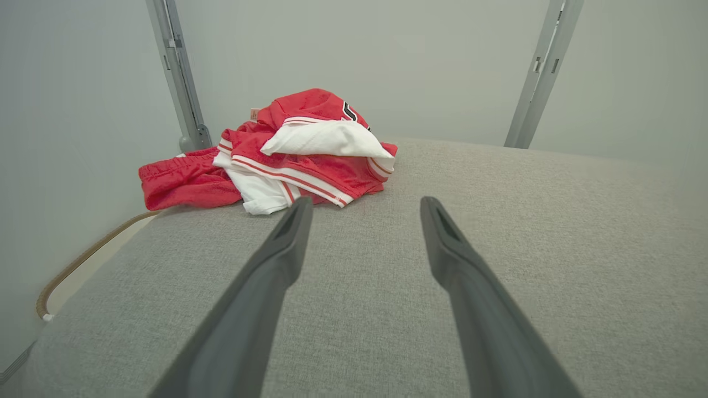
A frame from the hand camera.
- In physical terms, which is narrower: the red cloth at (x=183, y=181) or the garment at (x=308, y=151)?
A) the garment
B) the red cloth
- B)
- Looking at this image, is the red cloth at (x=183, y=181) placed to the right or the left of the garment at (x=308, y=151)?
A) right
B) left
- B)
